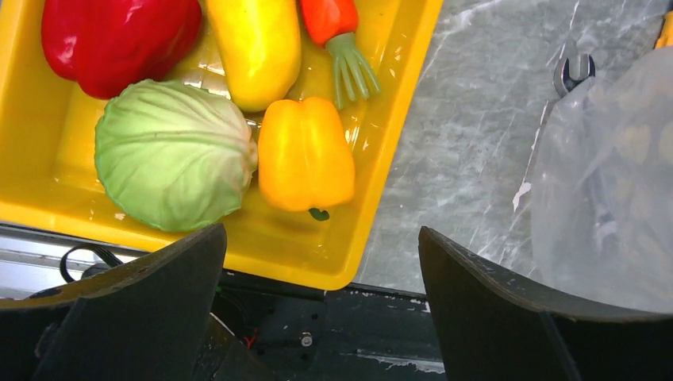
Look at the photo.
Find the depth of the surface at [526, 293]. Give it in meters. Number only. 0.078
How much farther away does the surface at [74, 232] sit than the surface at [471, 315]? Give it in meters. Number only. 0.123
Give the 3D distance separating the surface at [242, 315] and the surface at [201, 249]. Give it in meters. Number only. 0.195
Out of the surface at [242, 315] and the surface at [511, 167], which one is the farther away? surface at [511, 167]
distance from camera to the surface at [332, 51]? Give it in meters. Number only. 0.259
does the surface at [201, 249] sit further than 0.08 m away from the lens yes
